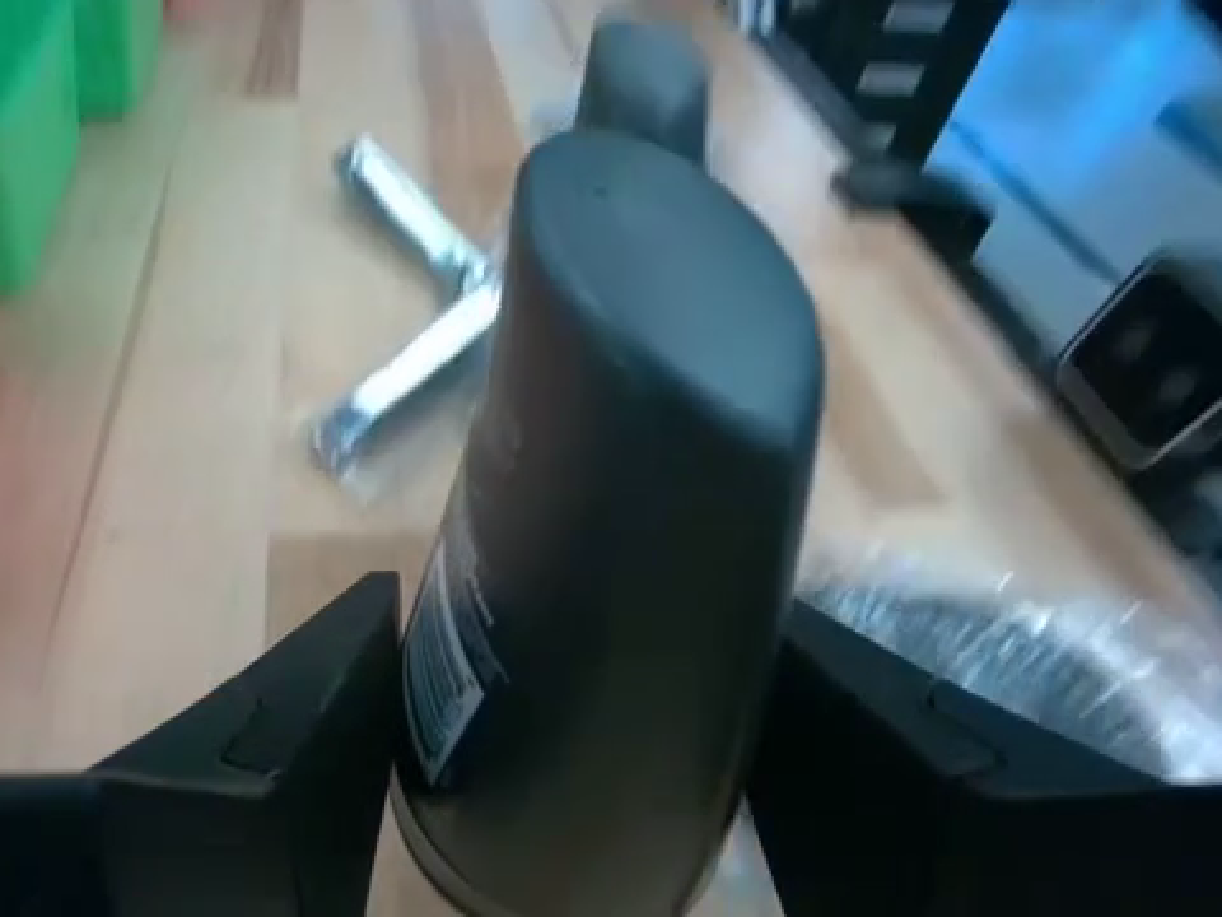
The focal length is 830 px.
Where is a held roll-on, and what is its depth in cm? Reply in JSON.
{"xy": [630, 383], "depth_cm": 6.0}
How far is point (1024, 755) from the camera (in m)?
0.061
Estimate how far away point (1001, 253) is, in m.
0.311
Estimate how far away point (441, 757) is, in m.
0.082
